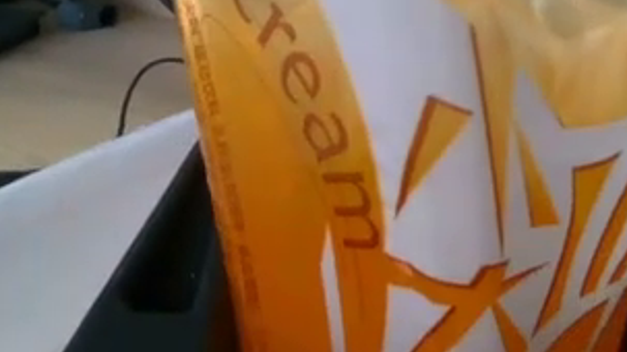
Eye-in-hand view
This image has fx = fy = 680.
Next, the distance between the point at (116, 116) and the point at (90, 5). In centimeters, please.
Approximately 17.3 cm.
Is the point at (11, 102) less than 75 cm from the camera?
Yep.
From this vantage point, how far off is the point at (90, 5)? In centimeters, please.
Approximately 51.1 cm.
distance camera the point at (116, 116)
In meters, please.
Approximately 0.378 m.
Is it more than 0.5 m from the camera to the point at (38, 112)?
Nope.
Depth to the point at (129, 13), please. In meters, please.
Approximately 0.542 m.
